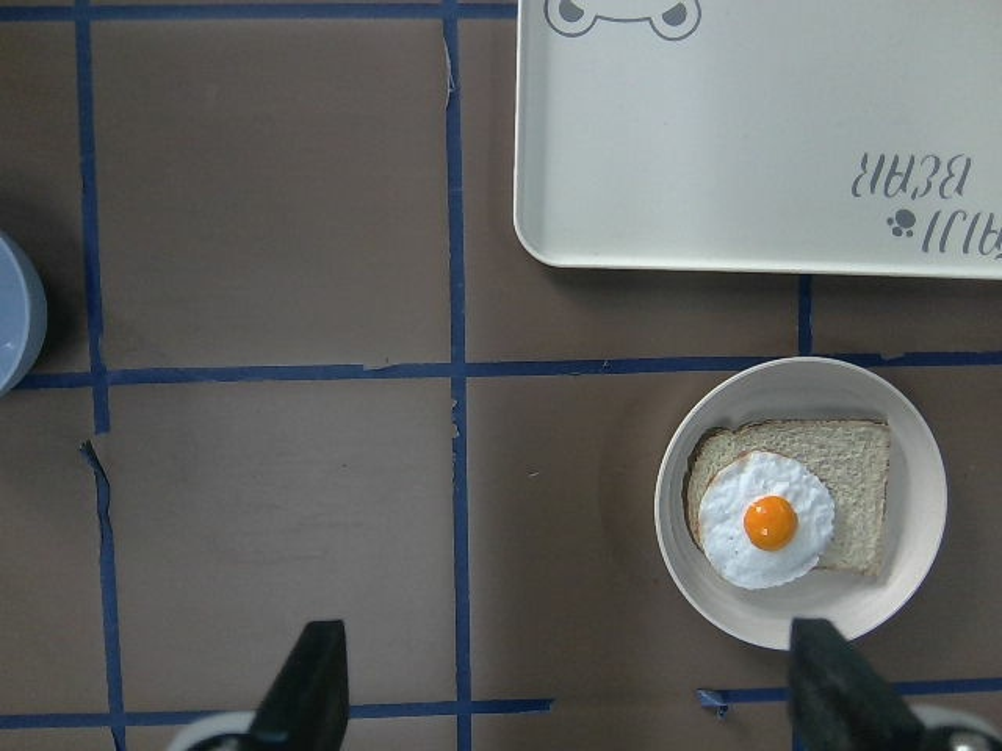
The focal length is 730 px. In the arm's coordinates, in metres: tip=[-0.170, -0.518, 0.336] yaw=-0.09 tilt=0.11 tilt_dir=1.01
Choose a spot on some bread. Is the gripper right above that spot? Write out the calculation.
Bread: at (847, 452)
Spot straight below the gripper: (503, 453)
Gap right in the image ≈ 0.232 m
Gap up in the image ≈ -0.003 m
Image right, in the arm's axes = (cos(yaw), sin(yaw)) = (cos(-0.09), sin(-0.09)) = (0.996, -0.090)
Image up, in the arm's axes = (-sin(yaw), cos(yaw)) = (0.090, 0.996)
Move = gap right × image right + gap up × image up = 0.232 × (0.996, -0.090) + (-0.003) × (0.090, 0.996) = (0.231, -0.024) m
New position = tip + move = (-0.170, -0.518) + (0.231, -0.024) = (0.061, -0.542) m
Distance to move = √(0.231² + (-0.024)²) = 0.232 m
Lined up (within 0.02 m)? 0.232 ≥ 0.02, so no
